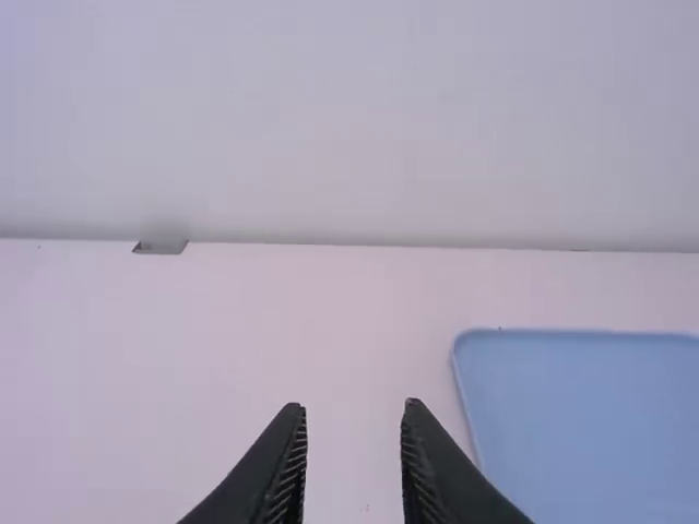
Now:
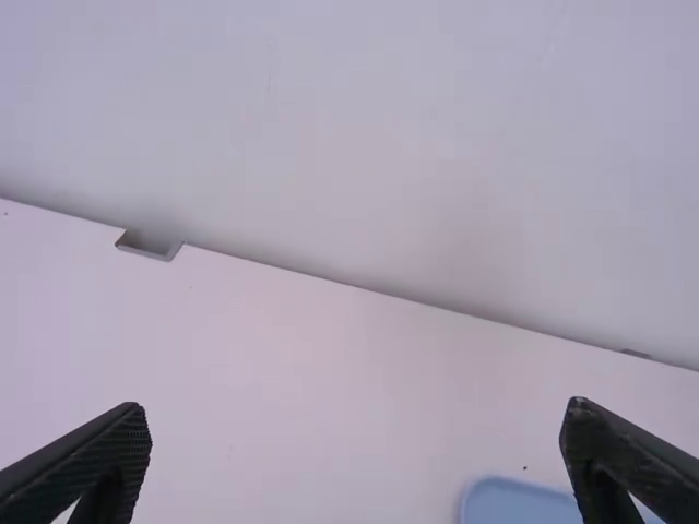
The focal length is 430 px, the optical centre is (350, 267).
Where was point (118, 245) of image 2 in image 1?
[135, 250]
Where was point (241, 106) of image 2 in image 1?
[217, 108]
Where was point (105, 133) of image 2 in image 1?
[113, 159]
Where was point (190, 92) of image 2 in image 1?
[177, 106]
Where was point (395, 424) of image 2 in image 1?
[388, 317]
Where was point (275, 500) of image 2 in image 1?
[302, 375]
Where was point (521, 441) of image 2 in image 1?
[494, 311]
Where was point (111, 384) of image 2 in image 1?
[152, 330]
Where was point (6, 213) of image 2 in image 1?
[37, 245]
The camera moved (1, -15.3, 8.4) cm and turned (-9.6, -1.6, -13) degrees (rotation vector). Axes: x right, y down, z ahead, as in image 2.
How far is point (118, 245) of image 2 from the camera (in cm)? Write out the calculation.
Same point in image 1: (135, 250)
Lens distortion: small
With the camera's turn undone = (135, 250) rotated by (9.6, 1.6, 13) degrees = (161, 130)
Shift in y = 130 - 245 = -115 px
Pixels from centre = 130 - 267 = -137 px
Depth = (focal length * move down - pixels from centre * move ahead) / shift = (430 * (-15.3) - (-137) * 8.4) / (-115) = (-6579 - (-1150.8)) / (-115) = -5428.2 / (-115) = 47.2 cm
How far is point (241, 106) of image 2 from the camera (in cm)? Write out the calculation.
Same point in image 1: (217, 108)
Lens distortion: small
With the camera's turn undone = (217, 108) rotated by (9.6, 1.6, 13) degrees = (270, -6)
Shift in y = -6 - 106 = -112 px
Pixels from centre = -6 - 267 = -273 px
Depth = (focal length * move down - pixels from centre * move ahead) / shift = (430 * (-15.3) - (-273) * 8.4) / (-112) = (-6579 - (-2293.2)) / (-112) = -4285.8 / (-112) = 38.3 cm
